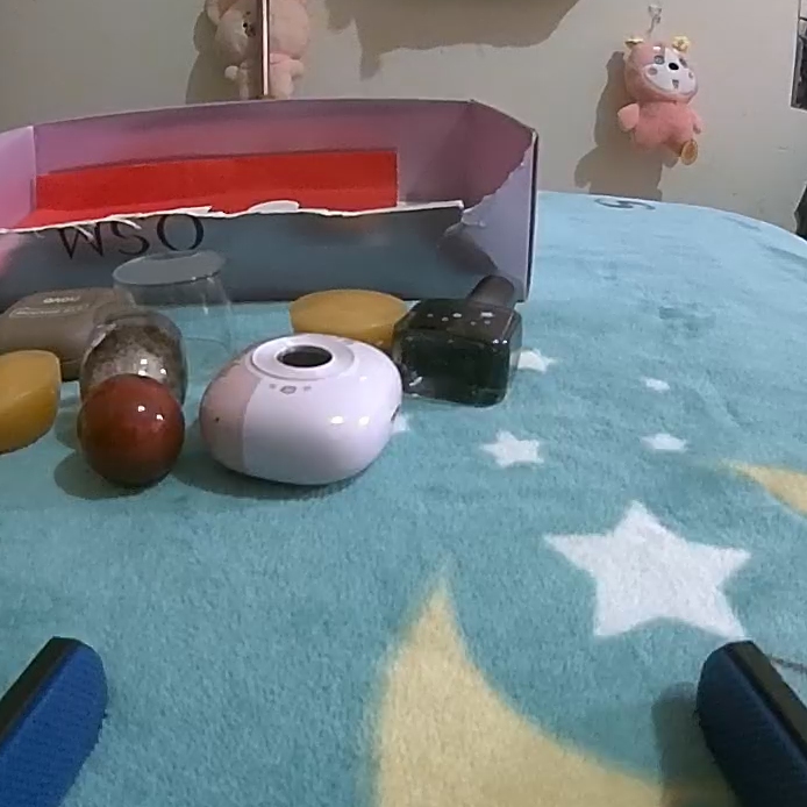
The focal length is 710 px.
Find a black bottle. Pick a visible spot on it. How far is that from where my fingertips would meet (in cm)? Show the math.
Where the fingertips would meet: at (407, 642), depth: about 12.9 cm
Black bottle: at (455, 350), depth: about 19.8 cm
Ahead = object depth - fingertip depth = 19.8 - 12.9 = 6.9 cm
Right of the fingertips: about 1.4 cm
Down from the fingertips: about -6.3 cm
Total distance = sqrt(ahead^2 + right^2 + down^2) = sqrt(6.9^2 + 1.4^2 + (-6.3)^2) = 9.4 cm
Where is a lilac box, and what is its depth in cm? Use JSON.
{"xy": [473, 225], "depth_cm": 25.5}
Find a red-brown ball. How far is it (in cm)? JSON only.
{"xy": [131, 429], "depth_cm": 15.4}
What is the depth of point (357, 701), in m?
0.111
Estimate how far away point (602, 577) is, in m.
0.138
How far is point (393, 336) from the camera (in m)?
0.208
